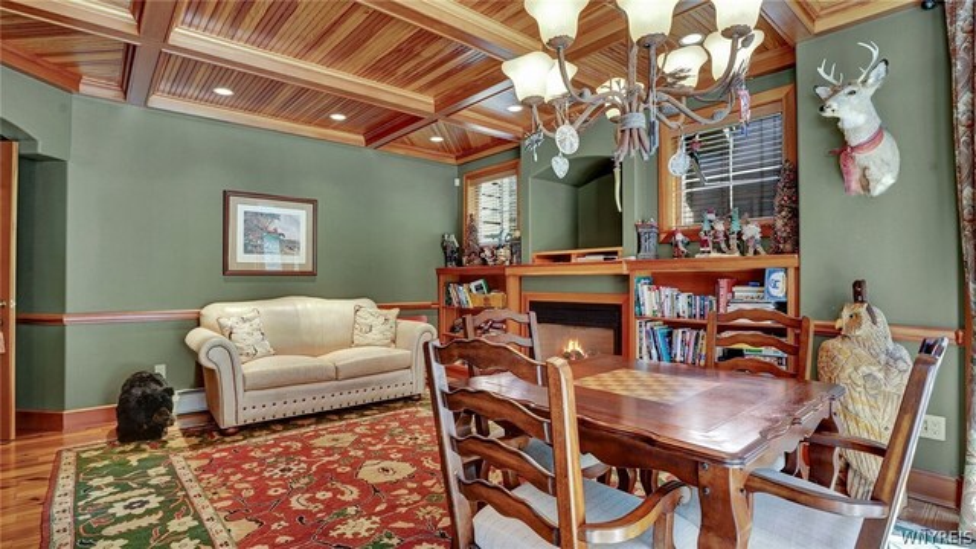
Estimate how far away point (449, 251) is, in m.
5.62
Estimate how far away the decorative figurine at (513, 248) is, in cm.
499.2
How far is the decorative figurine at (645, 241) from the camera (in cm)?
367.8
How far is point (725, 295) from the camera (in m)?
3.20
